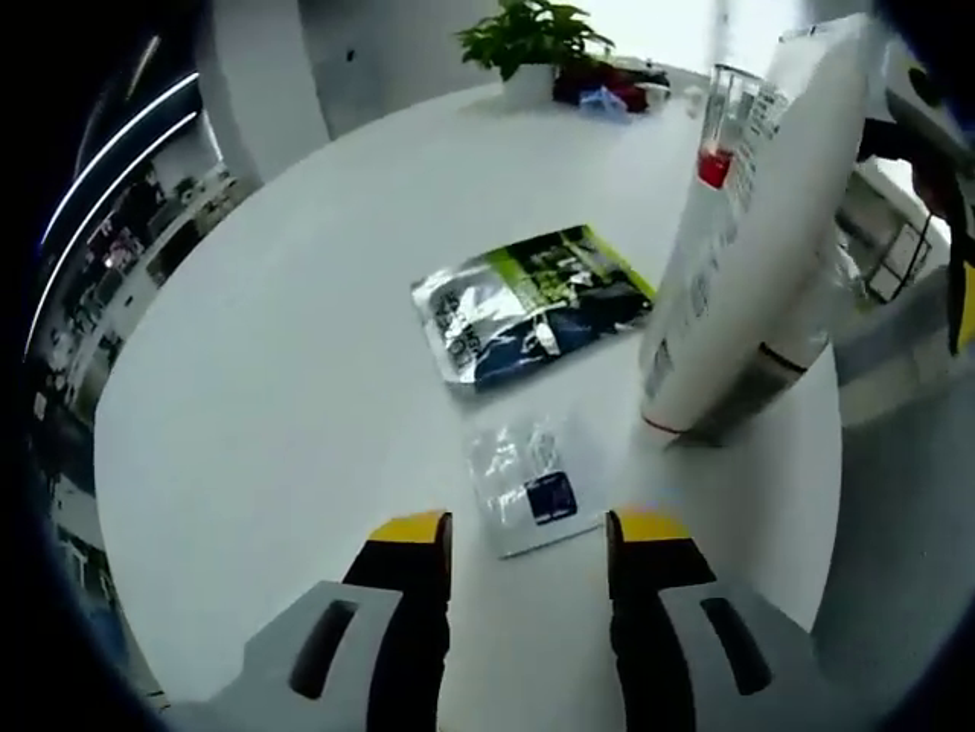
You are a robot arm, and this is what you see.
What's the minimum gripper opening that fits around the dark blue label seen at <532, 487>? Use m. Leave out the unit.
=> 0.022
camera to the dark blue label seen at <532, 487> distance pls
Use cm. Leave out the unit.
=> 15.1
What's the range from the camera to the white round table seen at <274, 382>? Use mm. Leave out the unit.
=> 196
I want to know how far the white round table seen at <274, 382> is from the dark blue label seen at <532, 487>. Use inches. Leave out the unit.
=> 8.1
